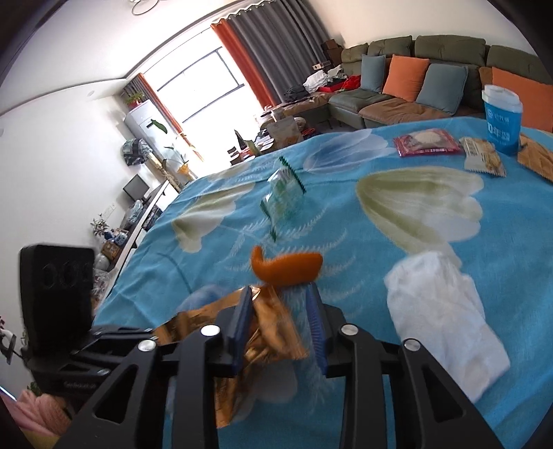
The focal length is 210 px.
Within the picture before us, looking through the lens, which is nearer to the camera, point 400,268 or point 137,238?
point 400,268

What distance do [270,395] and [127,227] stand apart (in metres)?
2.46

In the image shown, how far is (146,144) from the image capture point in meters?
2.40

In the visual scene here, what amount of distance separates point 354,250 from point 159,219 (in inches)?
16.23

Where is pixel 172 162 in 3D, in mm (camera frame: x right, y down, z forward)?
(-1620, -1178, 2809)

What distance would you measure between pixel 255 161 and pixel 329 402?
0.36 metres

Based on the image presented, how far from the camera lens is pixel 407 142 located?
0.661 ft

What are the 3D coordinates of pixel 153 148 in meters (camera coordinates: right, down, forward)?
(-1.879, -1.363, 2.571)

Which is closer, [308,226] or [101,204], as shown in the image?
[308,226]

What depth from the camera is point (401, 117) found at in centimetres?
88.8

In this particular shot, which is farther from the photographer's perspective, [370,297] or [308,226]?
[308,226]

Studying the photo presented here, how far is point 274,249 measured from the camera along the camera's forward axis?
19.2 cm

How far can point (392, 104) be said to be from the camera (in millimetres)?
1063

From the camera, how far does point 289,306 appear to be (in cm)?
14.6

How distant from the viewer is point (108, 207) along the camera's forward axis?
1.80 m

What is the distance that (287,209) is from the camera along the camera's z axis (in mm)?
202

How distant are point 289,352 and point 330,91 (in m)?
2.52

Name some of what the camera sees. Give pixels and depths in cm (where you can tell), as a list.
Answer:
- white lid (502,97)
- pale snack packet (482,157)
- flat red snack packet (427,141): 18.5 cm
- brown packet (535,159)
- crumpled white tissue (446,321): 6.7 cm
